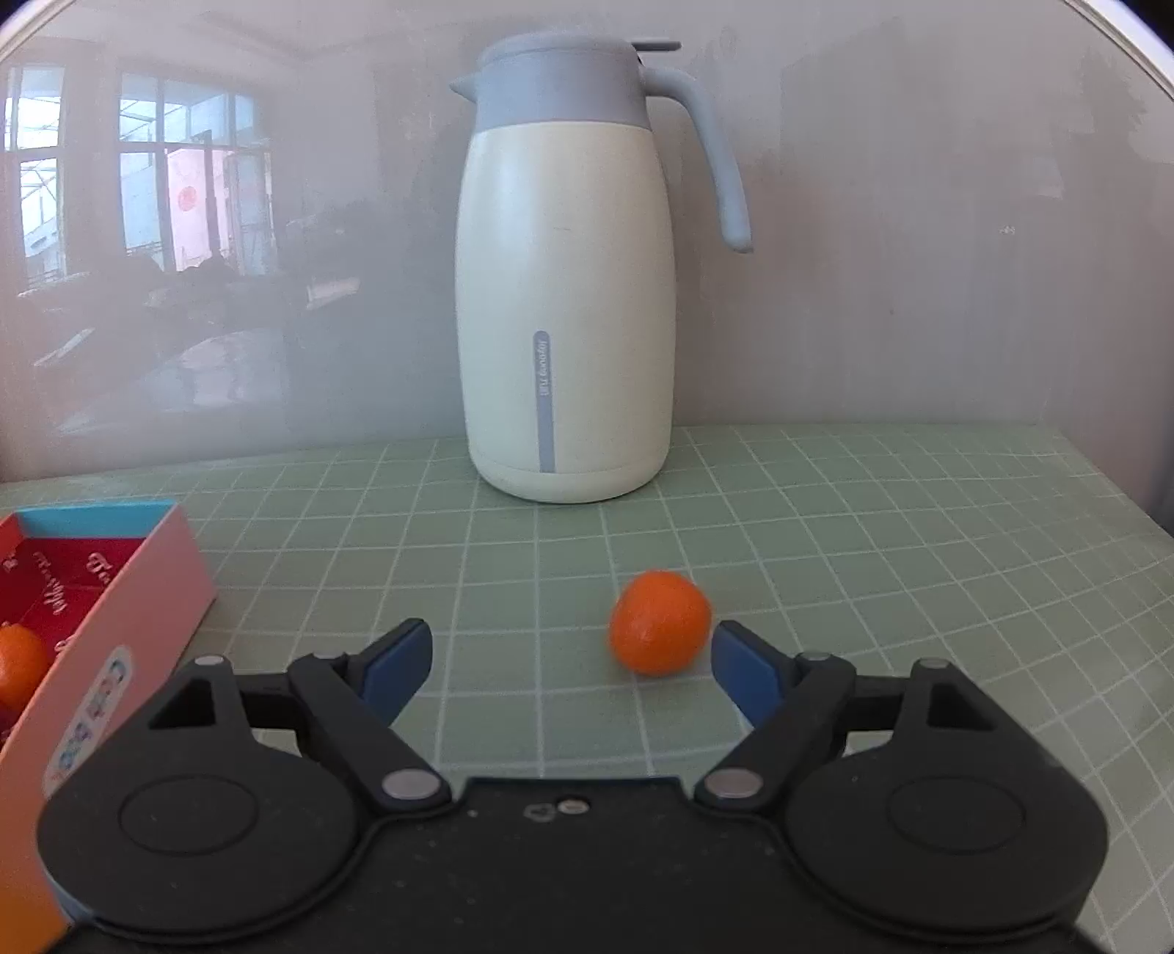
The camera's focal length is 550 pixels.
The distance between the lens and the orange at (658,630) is 189 millimetres.
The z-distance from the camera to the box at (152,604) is 184 millimetres.
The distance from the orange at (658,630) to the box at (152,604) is 215 millimetres.
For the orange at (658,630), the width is 35 millimetres.
